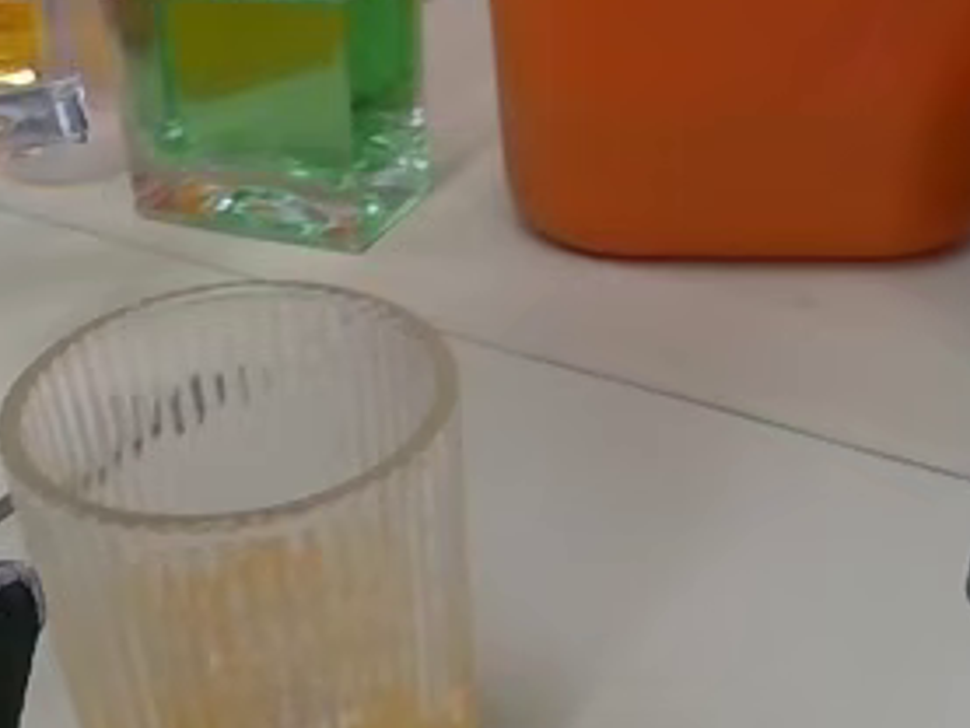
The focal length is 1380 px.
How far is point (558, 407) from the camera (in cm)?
35.9
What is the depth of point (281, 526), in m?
0.178
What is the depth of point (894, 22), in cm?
35.3
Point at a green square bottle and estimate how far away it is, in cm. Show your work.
Pixel: (278, 57)
Edge pixels: (117, 40), (421, 18)
Apparent size = √((421 − 117)² + (40 − 18)²) = 305 px
Physical size ≈ 9.6 cm
Distance from the camera = focal length × physical size ÷ apparent size = 1380 × 9.6 ÷ 305 = 43.4 cm
